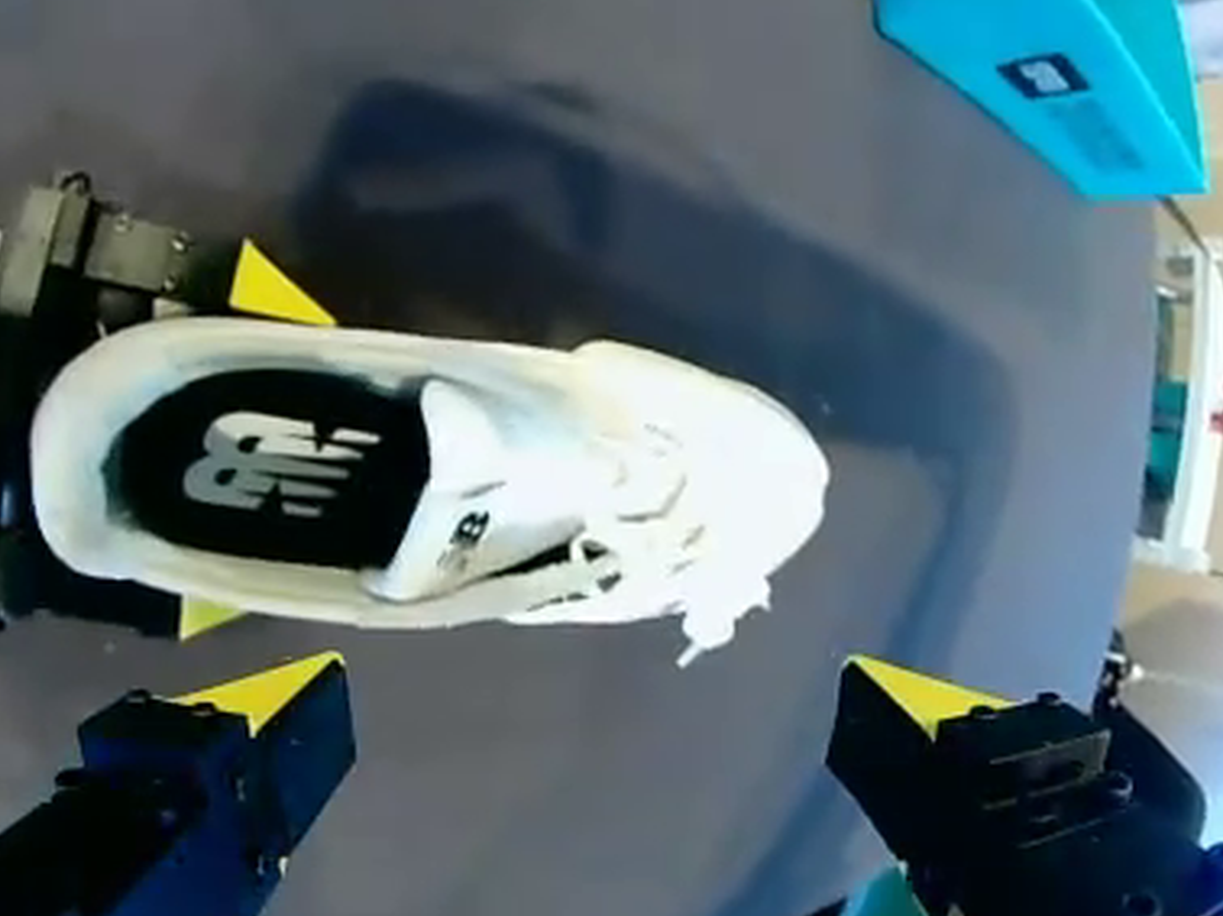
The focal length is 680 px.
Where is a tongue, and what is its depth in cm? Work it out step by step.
Location: (503, 496)
Edge pixels: (463, 585), (516, 408)
Size in pixels = √((516 − 463)² + (585 − 408)²) = 185 px
Physical size ≈ 4.7 cm
Distance from the camera = focal length × physical size / size in pixels = 680 × 4.7 / 185 = 17.3 cm
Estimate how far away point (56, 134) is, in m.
0.171
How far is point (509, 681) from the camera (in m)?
0.281
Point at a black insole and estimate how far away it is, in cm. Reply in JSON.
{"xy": [260, 464], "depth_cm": 18.9}
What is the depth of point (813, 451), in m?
0.280
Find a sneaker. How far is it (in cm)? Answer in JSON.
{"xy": [373, 480], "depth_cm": 21.0}
